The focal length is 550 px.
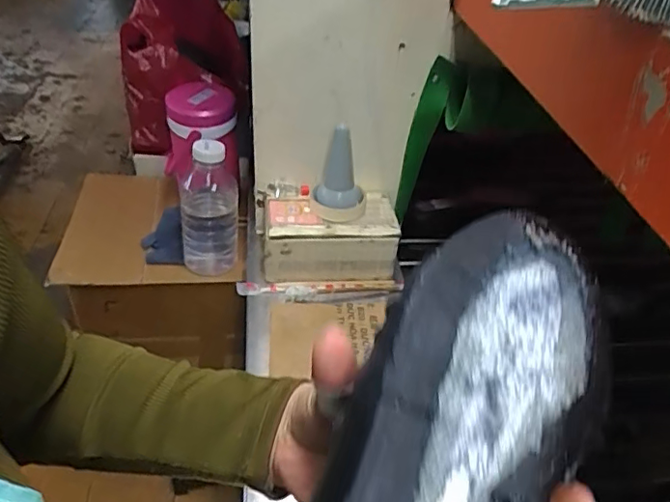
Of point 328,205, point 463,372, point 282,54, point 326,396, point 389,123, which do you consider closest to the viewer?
point 463,372

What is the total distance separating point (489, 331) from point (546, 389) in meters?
0.032

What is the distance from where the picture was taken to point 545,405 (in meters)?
0.211

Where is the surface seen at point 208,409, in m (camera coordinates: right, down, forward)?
(-0.073, 0.091, 0.318)

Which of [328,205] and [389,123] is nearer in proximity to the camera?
[328,205]

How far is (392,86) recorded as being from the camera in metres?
0.832

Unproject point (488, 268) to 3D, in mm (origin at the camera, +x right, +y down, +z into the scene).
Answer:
(64, 7, 232)

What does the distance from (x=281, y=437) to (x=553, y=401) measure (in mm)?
147

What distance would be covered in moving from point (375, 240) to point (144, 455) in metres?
0.531

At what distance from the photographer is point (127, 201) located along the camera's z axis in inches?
43.09

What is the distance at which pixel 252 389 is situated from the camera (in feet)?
1.045

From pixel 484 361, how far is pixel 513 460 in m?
0.035

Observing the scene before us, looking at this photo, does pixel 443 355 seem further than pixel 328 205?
No

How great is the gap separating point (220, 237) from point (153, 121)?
0.375 m

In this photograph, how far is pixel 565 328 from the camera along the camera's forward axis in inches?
9.46

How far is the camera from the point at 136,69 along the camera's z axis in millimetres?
1110

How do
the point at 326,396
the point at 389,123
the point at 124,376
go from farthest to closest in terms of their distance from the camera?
1. the point at 389,123
2. the point at 124,376
3. the point at 326,396

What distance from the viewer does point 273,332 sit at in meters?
0.728

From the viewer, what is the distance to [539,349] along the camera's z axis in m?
0.223

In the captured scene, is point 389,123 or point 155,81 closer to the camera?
point 389,123

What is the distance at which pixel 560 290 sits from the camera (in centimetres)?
25.3

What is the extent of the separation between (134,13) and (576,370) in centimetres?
116.6

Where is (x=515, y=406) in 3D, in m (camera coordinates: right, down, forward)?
(0.066, 0.057, 0.203)
